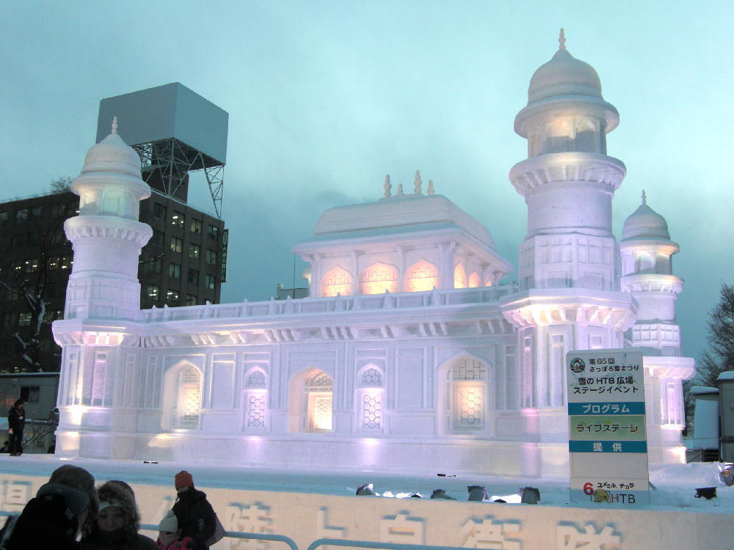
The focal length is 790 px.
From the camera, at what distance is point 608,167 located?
23.6 metres

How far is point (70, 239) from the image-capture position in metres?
31.1

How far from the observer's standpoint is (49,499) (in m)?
4.43

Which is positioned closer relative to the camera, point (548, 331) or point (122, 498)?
point (122, 498)

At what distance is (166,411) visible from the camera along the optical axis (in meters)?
31.0

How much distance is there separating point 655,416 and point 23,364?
124ft

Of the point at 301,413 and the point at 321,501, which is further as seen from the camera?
the point at 301,413

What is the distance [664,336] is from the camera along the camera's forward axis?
33938 millimetres

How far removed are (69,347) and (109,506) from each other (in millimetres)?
26653

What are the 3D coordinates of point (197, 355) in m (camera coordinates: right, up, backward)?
(-6.56, -3.11, -30.62)

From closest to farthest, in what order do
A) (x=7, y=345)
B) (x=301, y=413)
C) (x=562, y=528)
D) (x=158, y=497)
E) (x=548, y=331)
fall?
(x=562, y=528) < (x=158, y=497) < (x=548, y=331) < (x=301, y=413) < (x=7, y=345)

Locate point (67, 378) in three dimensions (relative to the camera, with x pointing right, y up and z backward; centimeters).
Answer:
(-1142, -394, -3017)

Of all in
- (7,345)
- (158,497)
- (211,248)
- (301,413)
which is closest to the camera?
(158,497)

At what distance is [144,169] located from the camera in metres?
65.3

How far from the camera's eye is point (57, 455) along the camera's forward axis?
29406 millimetres

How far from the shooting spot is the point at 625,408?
12.2 meters

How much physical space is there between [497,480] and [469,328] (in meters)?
6.49

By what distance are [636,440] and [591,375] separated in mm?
1172

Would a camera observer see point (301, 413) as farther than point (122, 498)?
Yes

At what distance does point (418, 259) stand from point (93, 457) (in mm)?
14280

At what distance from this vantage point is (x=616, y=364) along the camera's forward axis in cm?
1240

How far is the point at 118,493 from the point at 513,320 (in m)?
19.1

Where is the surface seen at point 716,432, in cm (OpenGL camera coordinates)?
(1740, -783, -3931)
